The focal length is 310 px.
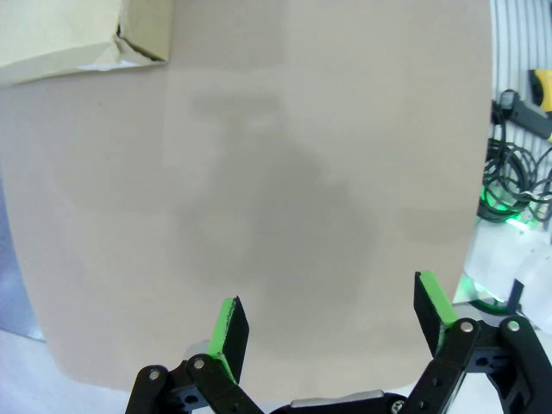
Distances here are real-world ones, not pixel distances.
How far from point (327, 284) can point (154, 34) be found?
31.0cm

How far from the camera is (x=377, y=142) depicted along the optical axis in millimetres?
307

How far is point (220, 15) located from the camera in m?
0.256

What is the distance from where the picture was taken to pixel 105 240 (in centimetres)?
31.5

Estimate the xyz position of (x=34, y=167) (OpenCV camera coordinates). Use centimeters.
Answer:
(-28.0, -5.1, 28.2)

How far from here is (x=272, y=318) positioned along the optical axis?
0.362 meters

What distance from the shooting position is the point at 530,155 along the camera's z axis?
0.418 meters

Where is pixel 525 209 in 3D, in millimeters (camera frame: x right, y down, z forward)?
(432, -5, 423)

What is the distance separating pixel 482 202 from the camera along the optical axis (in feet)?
1.454

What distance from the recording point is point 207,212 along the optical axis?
12.41 inches

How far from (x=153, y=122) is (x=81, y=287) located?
0.743 ft

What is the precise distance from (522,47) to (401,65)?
0.394 m

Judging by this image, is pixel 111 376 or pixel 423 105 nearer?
pixel 423 105

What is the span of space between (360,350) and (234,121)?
0.333 meters

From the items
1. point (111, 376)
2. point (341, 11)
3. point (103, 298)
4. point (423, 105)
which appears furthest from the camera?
point (111, 376)

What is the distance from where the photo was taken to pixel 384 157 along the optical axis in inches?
12.28

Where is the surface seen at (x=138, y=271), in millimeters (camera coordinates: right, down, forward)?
(-159, 67, 330)

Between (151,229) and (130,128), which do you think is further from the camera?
(151,229)

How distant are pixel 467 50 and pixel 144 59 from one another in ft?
1.109

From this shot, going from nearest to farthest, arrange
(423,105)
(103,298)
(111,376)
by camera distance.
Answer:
(423,105) < (103,298) < (111,376)

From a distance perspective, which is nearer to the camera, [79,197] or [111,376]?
[79,197]

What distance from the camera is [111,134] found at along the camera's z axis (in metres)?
0.281

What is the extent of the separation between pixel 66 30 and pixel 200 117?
0.515ft
